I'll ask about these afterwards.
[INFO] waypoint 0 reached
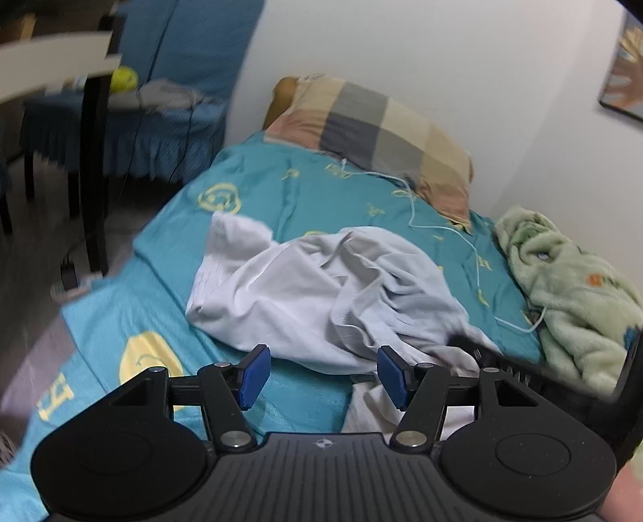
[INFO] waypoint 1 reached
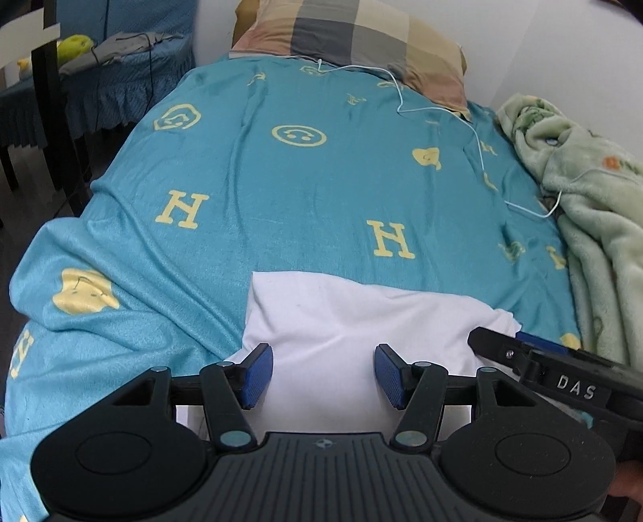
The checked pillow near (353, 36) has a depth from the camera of 25.3 in.
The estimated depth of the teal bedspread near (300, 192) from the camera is 11.8 in.
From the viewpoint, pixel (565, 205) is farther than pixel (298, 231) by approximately 5.5 in.
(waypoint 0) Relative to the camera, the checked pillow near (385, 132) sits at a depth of 34.2 in.
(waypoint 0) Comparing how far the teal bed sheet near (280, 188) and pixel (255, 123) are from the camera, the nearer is the teal bed sheet near (280, 188).
